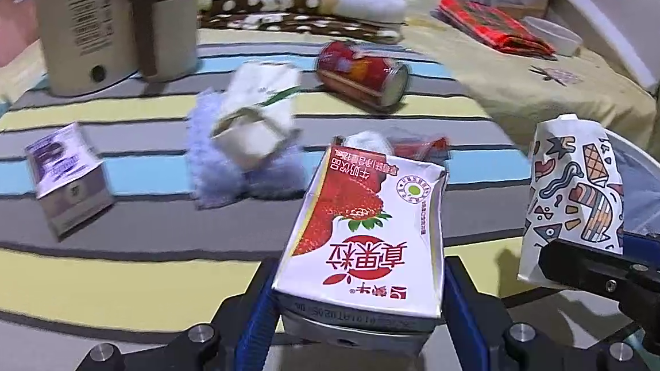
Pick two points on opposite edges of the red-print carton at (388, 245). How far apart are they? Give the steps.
True size ~ 4.9 cm
Edges: (293, 228), (443, 255)
Size in the image = sqrt((443 - 293)**2 + (255 - 228)**2) = 152 px
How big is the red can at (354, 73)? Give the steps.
True size ~ 9.3 cm
Edges: (317, 59), (404, 92)
Size in the image = sqrt((404 - 317)**2 + (92 - 59)**2) = 93 px
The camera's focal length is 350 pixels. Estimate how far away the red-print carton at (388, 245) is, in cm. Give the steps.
Depth = focal length * true size / size in the image = 350 * 4.9 / 152 = 11.3 cm
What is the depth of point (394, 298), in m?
0.096
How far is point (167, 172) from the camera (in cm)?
22.9
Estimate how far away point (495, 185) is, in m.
0.272
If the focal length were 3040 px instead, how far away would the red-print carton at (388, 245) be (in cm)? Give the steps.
Depth = focal length * true size / size in the image = 3040 * 4.9 / 152 = 98.0 cm
